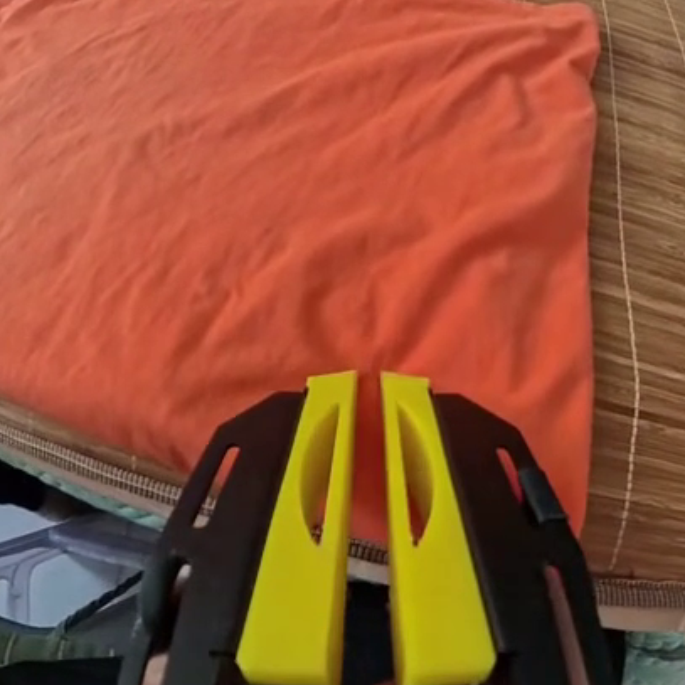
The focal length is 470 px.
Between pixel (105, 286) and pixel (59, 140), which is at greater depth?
pixel (59, 140)

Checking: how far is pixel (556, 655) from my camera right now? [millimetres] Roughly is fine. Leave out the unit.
53

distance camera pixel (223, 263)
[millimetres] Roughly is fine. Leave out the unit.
201

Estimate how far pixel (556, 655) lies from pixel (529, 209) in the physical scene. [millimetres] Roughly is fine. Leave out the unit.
182

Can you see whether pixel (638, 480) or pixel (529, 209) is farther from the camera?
pixel (529, 209)

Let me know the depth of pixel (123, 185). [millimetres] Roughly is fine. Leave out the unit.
232

